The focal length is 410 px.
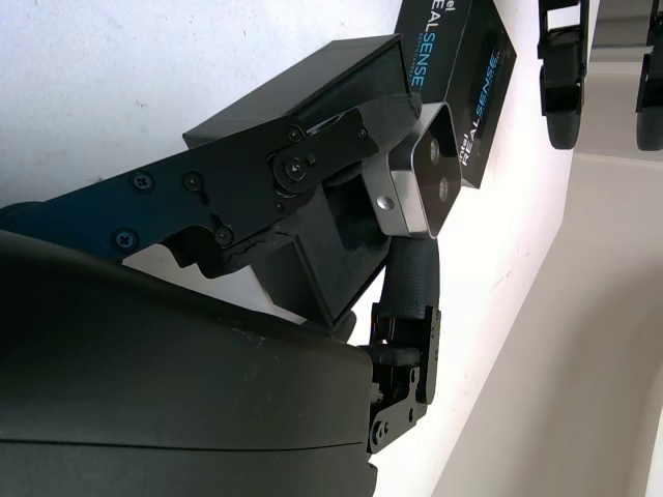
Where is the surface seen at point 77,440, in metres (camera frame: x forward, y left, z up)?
(0.049, 0.032, -0.023)

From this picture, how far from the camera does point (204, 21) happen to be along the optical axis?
0.429 ft

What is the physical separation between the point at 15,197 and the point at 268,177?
7.4cm

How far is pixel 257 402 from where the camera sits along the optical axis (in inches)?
2.74

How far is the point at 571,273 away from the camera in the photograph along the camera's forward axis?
800mm

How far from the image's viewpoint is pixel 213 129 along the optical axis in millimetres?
130

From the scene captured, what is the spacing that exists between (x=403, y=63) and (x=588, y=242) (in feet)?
2.66

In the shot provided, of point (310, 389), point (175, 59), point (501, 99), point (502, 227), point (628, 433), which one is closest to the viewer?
point (310, 389)

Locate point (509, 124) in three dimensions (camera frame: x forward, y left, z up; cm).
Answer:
(39.6, -16.5, 12.2)

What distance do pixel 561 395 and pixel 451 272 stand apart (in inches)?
20.02

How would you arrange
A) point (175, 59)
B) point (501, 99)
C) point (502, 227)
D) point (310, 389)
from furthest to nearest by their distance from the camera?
1. point (502, 227)
2. point (501, 99)
3. point (175, 59)
4. point (310, 389)

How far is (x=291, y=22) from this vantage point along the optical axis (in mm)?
156

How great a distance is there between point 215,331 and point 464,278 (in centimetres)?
39.3

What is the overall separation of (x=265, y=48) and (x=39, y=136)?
8.2 centimetres

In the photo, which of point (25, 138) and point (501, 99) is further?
point (501, 99)

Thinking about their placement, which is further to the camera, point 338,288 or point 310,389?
point 338,288

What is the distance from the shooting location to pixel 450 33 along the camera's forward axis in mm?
187

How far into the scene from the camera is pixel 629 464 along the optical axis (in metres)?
0.68

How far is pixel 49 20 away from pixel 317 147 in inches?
2.98

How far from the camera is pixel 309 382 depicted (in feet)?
0.26

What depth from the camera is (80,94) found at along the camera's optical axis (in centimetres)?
11.1

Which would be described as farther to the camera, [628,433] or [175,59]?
[628,433]

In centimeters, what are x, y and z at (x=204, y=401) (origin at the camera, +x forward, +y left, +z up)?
(6.2, 2.1, -2.3)
